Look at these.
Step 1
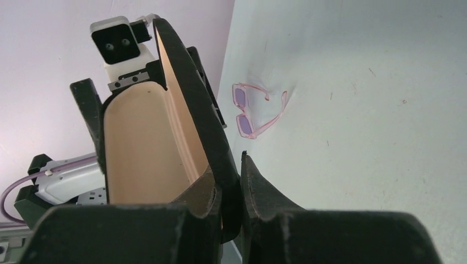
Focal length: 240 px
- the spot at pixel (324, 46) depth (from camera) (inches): 15
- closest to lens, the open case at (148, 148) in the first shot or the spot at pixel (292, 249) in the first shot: spot at pixel (292, 249) in the first shot
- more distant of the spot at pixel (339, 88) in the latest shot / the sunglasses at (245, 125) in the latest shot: sunglasses at (245, 125) in the latest shot
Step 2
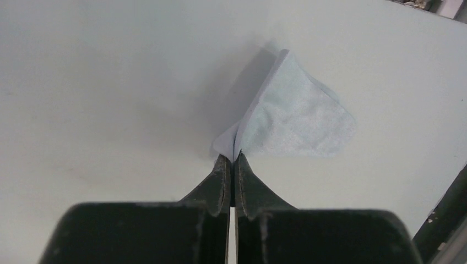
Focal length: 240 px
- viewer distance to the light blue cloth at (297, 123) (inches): 6
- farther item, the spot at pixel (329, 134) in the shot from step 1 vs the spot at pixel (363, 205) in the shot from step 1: spot at pixel (329, 134) in the shot from step 1
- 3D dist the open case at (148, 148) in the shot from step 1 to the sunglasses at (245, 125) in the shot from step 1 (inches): 16
